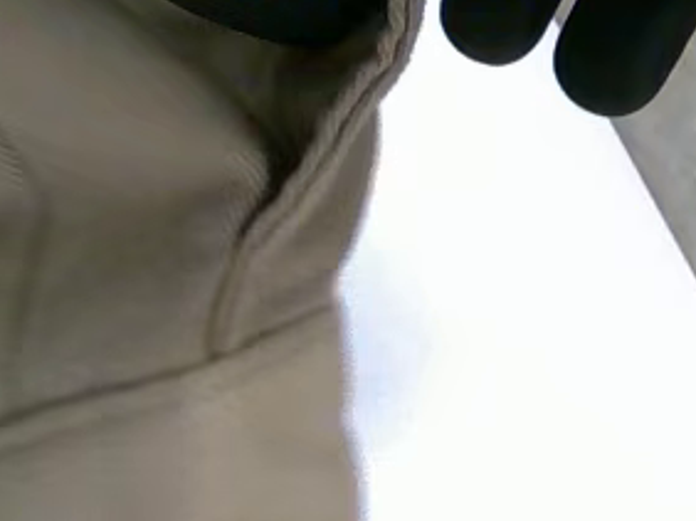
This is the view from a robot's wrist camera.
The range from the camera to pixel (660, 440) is 519 mm.
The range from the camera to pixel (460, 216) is 484 mm.
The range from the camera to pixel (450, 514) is 387 mm.
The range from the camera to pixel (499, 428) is 430 mm.
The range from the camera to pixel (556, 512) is 431 mm.
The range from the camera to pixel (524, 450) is 433 mm.
